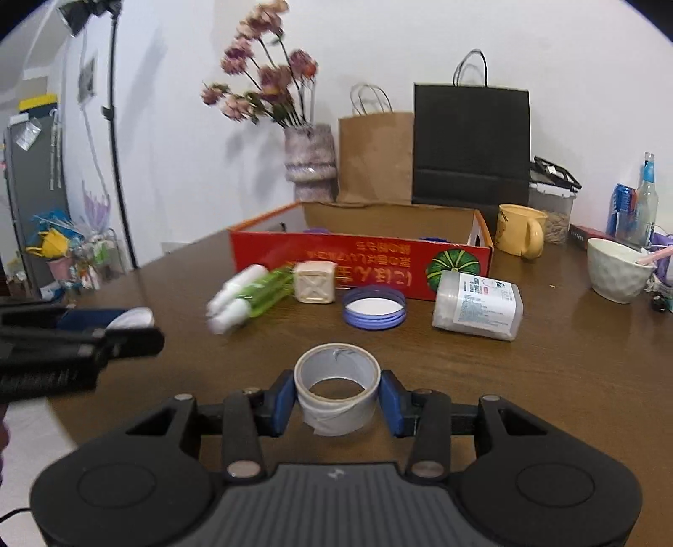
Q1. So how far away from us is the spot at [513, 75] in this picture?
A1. ~48.6 centimetres

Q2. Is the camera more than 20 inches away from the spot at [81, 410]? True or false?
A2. false

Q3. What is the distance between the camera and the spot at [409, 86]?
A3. ~61.1 centimetres

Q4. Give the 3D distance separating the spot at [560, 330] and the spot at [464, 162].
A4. ~42.5 centimetres

